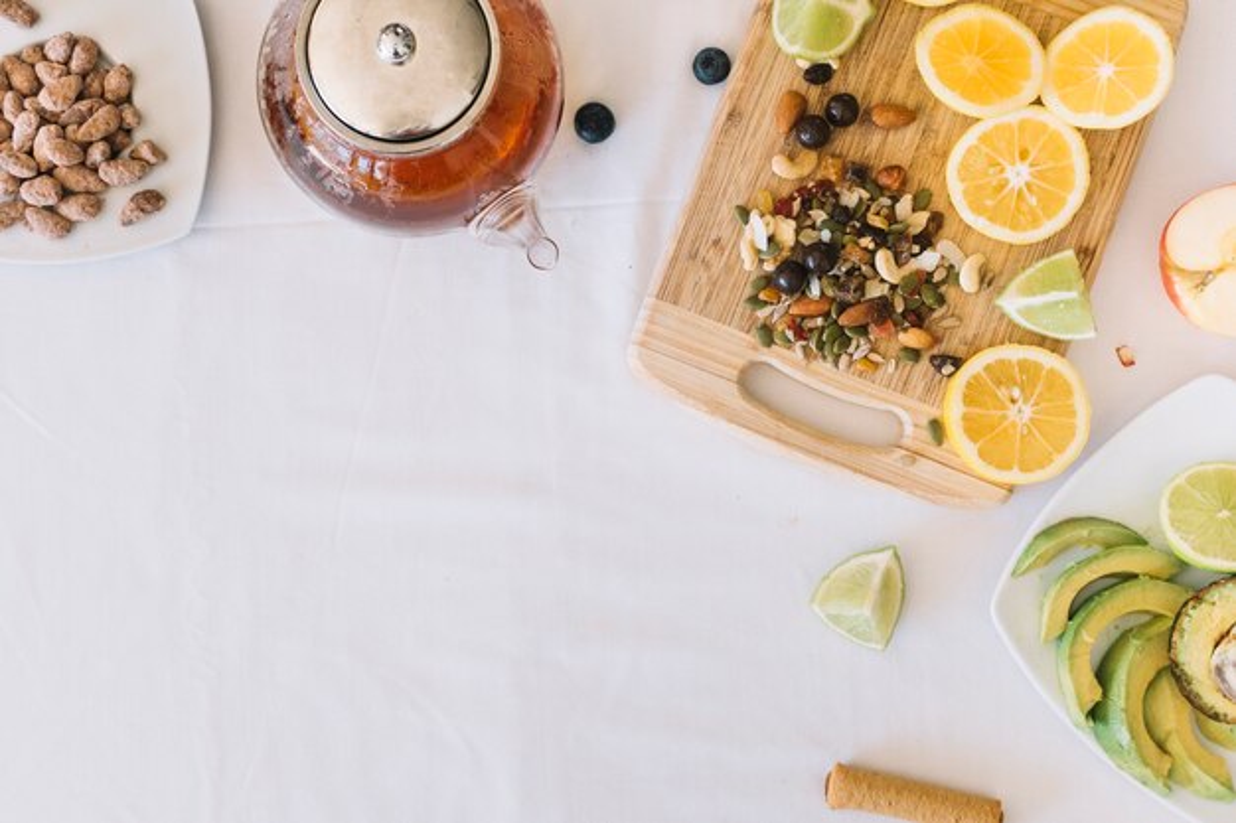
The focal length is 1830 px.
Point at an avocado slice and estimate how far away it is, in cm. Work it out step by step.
Position in the image: (1130, 703)
Endpoints: (1134, 628), (1134, 776)
Apparent size = 776 - 628 = 148 px
True size ≈ 7.1 cm
Distance = focal length × true size / apparent size = 1830 × 7.1 / 148 = 87.8 cm
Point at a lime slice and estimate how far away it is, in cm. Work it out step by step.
Position in the image: (863, 597)
Endpoints: (844, 634), (893, 547)
Apparent size = √((893 - 844)² + (634 - 547)²) = 100 px
True size ≈ 4.9 cm
Distance = focal length × true size / apparent size = 1830 × 4.9 / 100 = 89.7 cm
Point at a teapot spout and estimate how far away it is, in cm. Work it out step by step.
Position in the image: (516, 227)
Endpoints: (486, 206), (557, 261)
Apparent size = √((557 - 486)² + (261 - 206)²) = 90 px
True size ≈ 4.1 cm
Distance = focal length × true size / apparent size = 1830 × 4.1 / 90 = 83.4 cm
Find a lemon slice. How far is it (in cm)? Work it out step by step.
Position in the image: (1019, 176)
Endpoints: (950, 196), (1088, 154)
Apparent size = √((1088 - 950)² + (196 - 154)²) = 144 px
True size ≈ 6.8 cm
Distance = focal length × true size / apparent size = 1830 × 6.8 / 144 = 86.4 cm
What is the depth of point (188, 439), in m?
0.913
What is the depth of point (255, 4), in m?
0.896
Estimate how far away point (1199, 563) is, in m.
0.864
